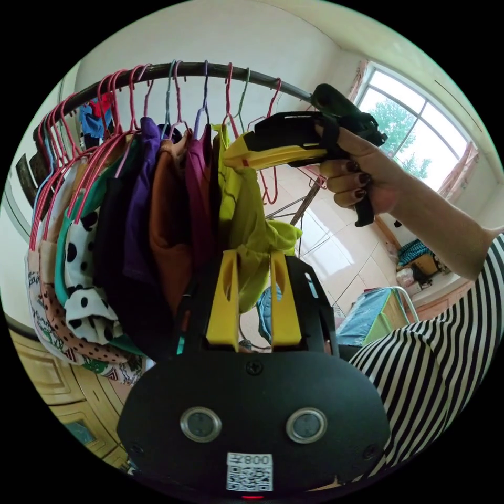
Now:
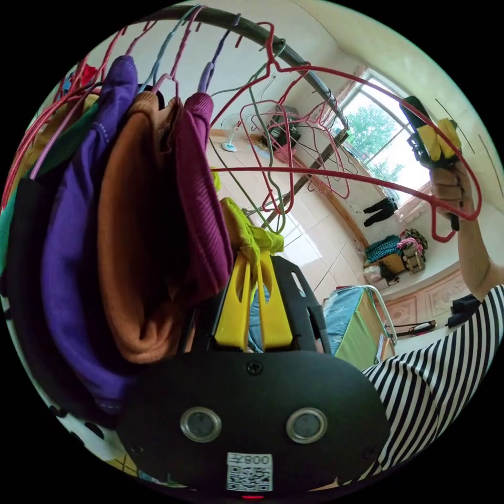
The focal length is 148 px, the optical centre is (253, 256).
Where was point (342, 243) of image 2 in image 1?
[372, 245]
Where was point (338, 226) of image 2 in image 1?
[368, 228]
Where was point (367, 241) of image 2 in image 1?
[399, 243]
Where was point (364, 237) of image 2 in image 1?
[396, 239]
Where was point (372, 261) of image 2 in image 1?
[404, 264]
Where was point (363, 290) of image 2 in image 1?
[390, 291]
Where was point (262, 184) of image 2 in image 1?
[287, 190]
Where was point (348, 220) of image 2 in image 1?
[378, 221]
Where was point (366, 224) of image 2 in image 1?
[397, 225]
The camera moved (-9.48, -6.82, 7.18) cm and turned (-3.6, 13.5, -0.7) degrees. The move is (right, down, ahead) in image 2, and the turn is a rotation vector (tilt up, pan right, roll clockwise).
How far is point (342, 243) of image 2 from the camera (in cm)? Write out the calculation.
Match in image 1: (372, 245)
Lens distortion: too large to triangulate
Depth by eye ≈ 256.9 cm
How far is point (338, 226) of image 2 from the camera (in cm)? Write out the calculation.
Match in image 1: (368, 228)
Lens distortion: too large to triangulate
Depth by eye ≈ 277.0 cm
